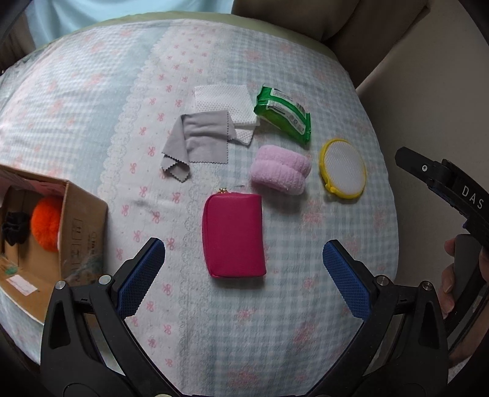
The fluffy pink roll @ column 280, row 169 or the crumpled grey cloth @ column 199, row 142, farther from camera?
crumpled grey cloth
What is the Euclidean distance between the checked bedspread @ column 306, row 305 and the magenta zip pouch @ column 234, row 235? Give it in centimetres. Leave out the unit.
15.7
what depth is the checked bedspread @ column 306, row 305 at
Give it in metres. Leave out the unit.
0.223
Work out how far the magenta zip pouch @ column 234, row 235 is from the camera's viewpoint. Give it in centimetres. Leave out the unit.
20.0
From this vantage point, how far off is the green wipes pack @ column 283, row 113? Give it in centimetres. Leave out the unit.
26.9
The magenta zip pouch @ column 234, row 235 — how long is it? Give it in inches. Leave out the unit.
3.8
